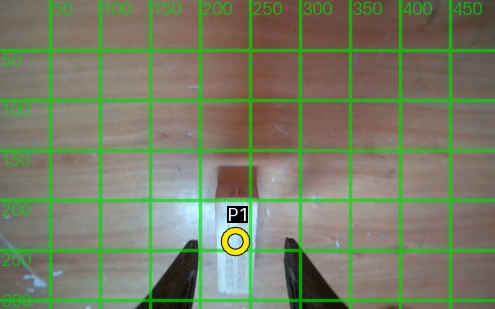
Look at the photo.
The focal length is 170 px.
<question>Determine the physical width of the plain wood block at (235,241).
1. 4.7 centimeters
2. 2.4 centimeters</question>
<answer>2</answer>
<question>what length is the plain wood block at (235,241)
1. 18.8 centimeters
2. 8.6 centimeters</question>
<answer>2</answer>
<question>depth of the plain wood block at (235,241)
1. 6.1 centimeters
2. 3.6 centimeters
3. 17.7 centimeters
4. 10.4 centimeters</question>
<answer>4</answer>
